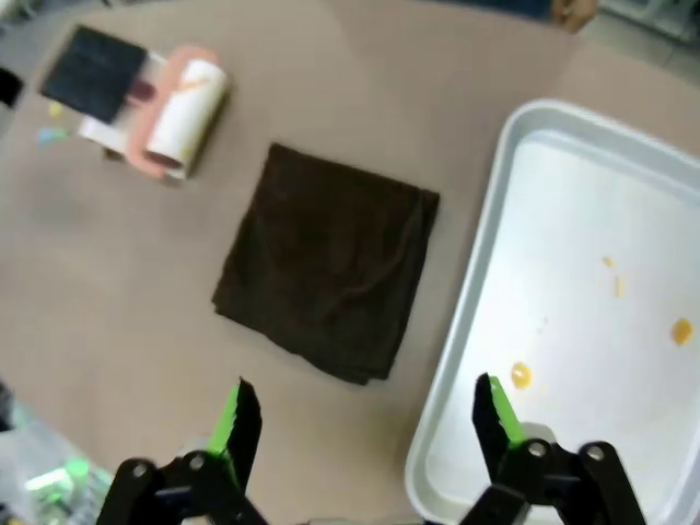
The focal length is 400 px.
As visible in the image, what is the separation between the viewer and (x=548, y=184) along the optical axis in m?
0.310

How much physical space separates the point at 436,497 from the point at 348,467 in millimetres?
76

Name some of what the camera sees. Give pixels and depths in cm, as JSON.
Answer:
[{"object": "cloth", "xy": [328, 257], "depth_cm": 32.5}]

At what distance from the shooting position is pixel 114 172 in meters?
0.400

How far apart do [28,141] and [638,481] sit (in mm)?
880

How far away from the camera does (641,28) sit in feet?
3.203

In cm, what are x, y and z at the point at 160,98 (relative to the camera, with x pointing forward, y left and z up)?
(33.1, 18.4, 16.5)

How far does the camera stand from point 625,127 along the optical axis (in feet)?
0.934

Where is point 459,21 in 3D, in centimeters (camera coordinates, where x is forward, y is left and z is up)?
(35.5, -11.6, 26.3)

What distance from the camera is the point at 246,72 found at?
38.9 cm

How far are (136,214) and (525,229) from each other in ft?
1.250

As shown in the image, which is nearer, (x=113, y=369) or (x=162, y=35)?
(x=113, y=369)

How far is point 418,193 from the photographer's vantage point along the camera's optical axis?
32.0 cm

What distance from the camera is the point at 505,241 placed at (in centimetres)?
30.8

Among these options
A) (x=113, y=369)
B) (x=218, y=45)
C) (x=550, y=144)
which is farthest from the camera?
(x=218, y=45)

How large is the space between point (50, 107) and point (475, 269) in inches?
25.22

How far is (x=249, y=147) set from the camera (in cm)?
36.9

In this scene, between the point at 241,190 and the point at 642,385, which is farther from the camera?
the point at 241,190
